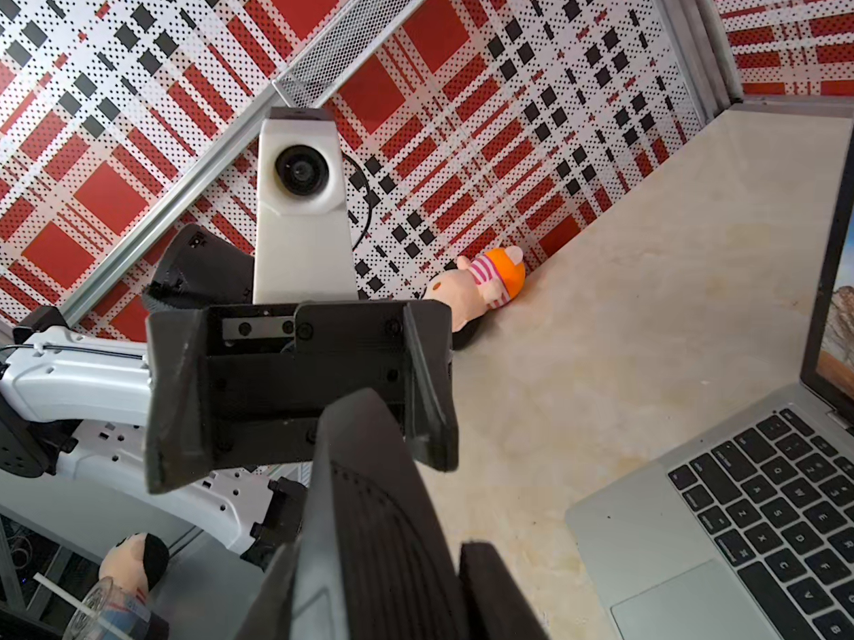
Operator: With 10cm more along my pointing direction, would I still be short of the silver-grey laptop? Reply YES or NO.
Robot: YES
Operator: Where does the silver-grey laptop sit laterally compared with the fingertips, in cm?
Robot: 27.1cm right to line up with the silver-grey laptop.
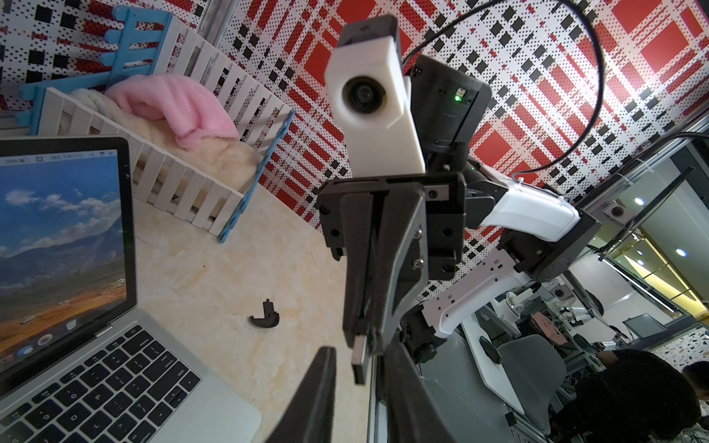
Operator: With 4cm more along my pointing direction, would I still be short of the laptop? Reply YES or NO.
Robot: YES
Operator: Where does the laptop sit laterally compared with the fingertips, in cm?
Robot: 26.1cm left to line up with the laptop.
